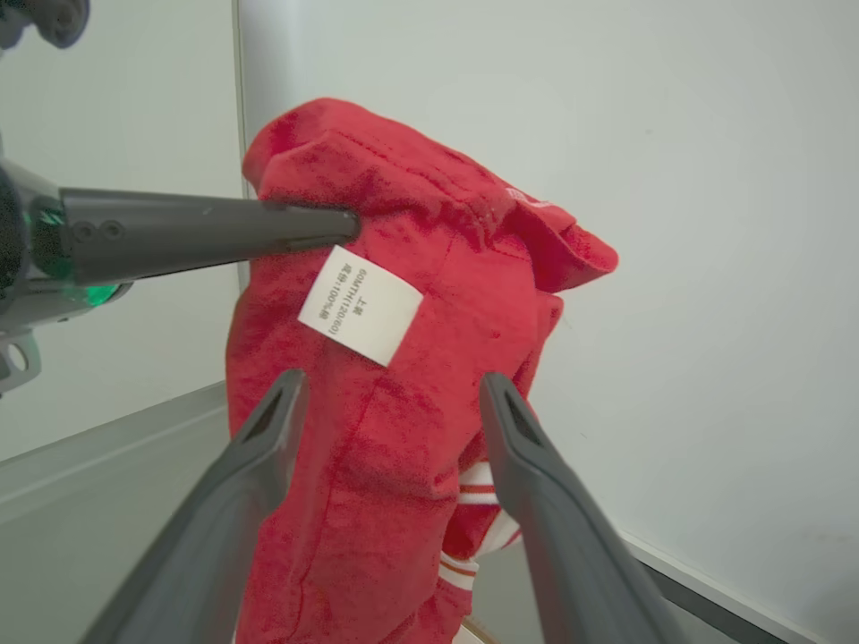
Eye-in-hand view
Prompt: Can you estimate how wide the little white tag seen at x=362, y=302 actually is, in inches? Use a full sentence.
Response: The real width of the little white tag seen at x=362, y=302 is roughly 1.2 inches.

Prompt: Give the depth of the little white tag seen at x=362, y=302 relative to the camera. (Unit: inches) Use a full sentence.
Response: Looking through the camera, the little white tag seen at x=362, y=302 is about 5.1 inches away.

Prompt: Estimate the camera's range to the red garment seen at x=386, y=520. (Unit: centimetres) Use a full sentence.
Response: In this image, the depth of the red garment seen at x=386, y=520 is roughly 13.7 centimetres.

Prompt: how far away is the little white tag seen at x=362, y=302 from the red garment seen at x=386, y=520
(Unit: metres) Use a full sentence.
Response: From the red garment seen at x=386, y=520 to the little white tag seen at x=362, y=302 it is 0.068 metres.

